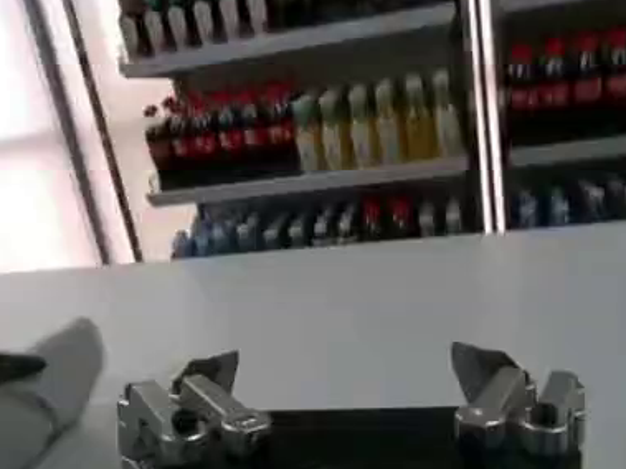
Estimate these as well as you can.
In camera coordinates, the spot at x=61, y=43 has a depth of 2.20 m.
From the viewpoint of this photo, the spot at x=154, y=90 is 2.10 m away.
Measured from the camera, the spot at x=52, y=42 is 2.21 m away.
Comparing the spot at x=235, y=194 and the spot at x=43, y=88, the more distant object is the spot at x=43, y=88.
